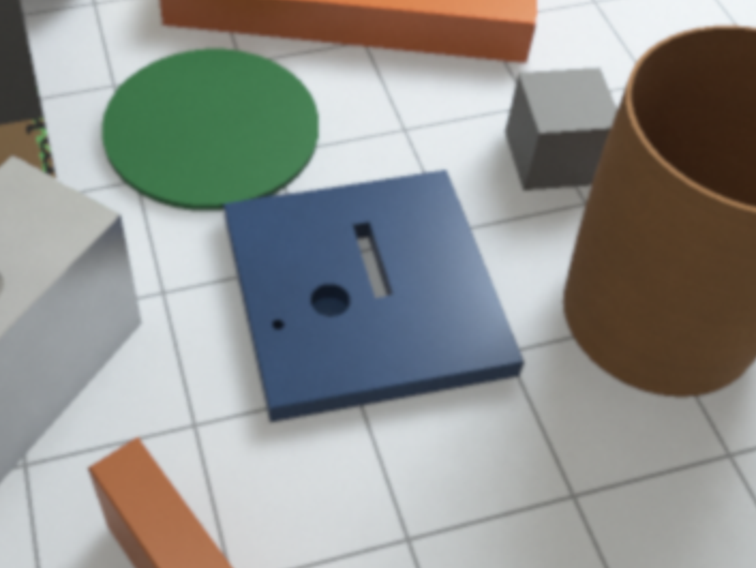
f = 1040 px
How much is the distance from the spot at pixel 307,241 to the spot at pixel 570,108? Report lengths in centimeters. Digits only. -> 11.2
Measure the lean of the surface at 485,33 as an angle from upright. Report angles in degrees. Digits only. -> 0
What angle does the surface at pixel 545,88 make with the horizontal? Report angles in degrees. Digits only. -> 0
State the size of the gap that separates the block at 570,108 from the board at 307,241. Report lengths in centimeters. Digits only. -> 3.0
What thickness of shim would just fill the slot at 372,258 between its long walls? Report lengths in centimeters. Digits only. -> 0.7
